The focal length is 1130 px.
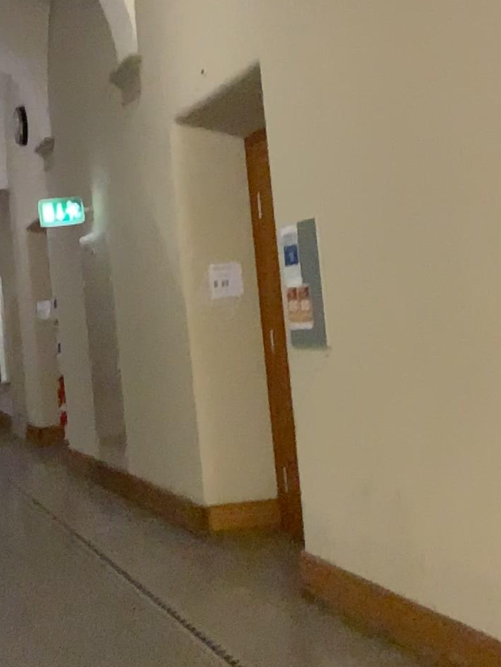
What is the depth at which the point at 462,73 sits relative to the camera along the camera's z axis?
3.84 meters

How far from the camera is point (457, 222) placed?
400cm

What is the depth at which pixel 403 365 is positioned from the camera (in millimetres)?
4487

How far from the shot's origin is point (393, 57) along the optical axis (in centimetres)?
429

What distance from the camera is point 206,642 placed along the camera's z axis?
196 inches

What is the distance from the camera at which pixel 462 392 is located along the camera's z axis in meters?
4.08

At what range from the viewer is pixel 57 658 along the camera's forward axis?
4938 millimetres

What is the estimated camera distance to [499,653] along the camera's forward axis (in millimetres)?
3957
